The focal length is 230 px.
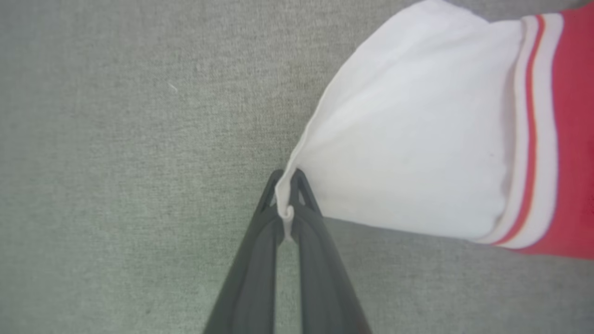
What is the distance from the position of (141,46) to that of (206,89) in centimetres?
5.2

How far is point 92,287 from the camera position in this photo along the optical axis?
0.13 m

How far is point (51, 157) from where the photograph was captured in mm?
135

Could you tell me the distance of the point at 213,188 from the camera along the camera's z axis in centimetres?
12.2

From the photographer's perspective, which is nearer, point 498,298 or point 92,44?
point 498,298

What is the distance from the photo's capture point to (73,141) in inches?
5.23

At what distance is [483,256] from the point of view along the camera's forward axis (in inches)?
4.49

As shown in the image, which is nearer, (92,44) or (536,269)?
(536,269)

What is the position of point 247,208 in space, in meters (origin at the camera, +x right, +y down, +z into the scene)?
(-0.026, 0.026, 0.120)

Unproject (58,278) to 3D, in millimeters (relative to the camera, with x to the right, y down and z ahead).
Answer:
(-149, 74, 131)

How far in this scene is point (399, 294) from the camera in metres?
0.12

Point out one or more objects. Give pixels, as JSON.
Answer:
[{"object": "white sleeve", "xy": [408, 153]}]

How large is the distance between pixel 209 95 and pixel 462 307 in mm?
178

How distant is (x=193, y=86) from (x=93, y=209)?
0.09m

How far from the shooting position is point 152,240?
125mm

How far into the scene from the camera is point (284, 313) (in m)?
0.12

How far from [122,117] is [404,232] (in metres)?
0.17
